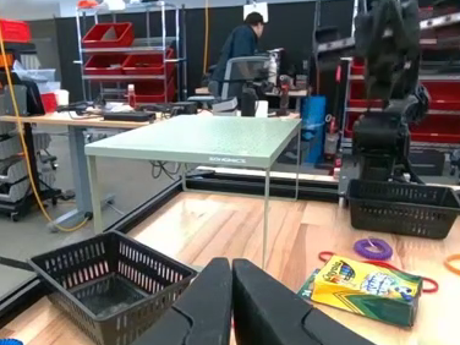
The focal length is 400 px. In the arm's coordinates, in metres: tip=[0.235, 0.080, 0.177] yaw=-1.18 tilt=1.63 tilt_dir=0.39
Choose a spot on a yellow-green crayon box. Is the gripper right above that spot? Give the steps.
Yellow-green crayon box: at (377, 291)
Spot straight below the gripper: below the image
Gap right in the image ≈ 0.166 m
Gap up in the image ≈ 0.264 m
Image right, in the arm's axes = (cos(yaw), sin(yaw)) = (cos(-1.18), sin(-1.18)) = (0.381, -0.925)
Image up, in the arm's axes = (-sin(yaw), cos(yaw)) = (0.925, 0.381)
Move = gap right * image right + gap up * image up = 0.166 * (0.381, -0.925) + 0.264 * (0.925, 0.381) = (0.307, -0.053) m
Target = tip + move = (0.235, 0.080) + (0.307, -0.053) = (0.542, 0.027) m
Length of the move = sqrt(0.307^2 + (-0.053)^2) = 0.312 m
Lined up (within 0.02 m)? 0.312 >= 0.02, so no
